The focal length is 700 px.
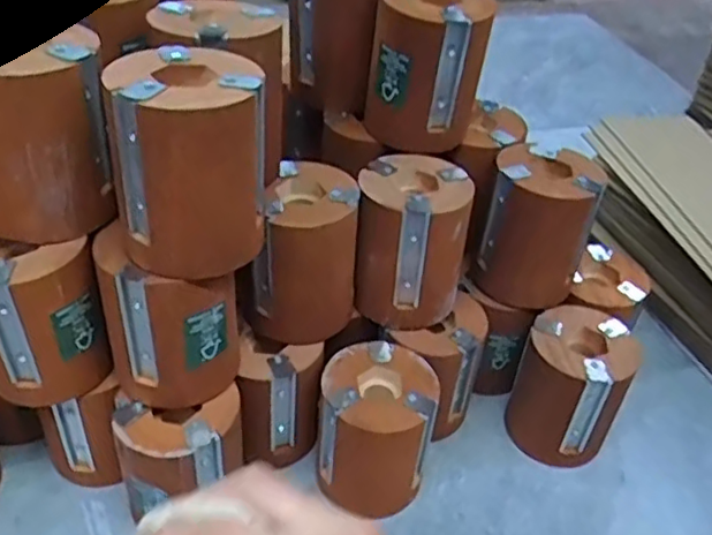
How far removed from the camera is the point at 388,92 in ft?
1.555

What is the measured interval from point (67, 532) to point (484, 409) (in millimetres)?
323

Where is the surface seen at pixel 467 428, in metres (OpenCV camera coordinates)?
(0.090, 0.130, 0.568)

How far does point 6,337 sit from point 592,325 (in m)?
0.395

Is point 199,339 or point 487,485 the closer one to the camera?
point 199,339

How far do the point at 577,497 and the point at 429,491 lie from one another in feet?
0.363

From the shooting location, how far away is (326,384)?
46.2 cm

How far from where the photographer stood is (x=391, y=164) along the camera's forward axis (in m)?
0.483

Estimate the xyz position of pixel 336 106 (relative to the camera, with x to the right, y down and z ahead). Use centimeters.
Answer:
(-1.4, -12.0, 52.6)

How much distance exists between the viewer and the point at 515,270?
0.516 metres

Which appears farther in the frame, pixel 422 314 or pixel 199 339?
pixel 422 314

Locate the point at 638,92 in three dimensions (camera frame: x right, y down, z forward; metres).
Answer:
(0.416, -0.257, 1.034)

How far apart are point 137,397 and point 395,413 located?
0.161 m

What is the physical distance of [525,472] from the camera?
0.540 metres

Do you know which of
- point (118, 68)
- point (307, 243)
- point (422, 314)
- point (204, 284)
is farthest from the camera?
point (422, 314)

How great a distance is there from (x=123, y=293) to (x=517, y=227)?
268 millimetres

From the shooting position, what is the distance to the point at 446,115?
48.4cm

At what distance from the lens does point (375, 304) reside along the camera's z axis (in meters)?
0.499

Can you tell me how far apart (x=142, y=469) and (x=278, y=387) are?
0.336 feet

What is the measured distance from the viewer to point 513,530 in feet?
1.633

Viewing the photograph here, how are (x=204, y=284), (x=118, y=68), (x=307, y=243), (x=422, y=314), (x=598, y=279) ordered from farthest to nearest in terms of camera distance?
(x=598, y=279)
(x=422, y=314)
(x=307, y=243)
(x=204, y=284)
(x=118, y=68)

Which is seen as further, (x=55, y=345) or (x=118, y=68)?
(x=55, y=345)

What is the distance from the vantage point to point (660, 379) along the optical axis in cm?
62.8
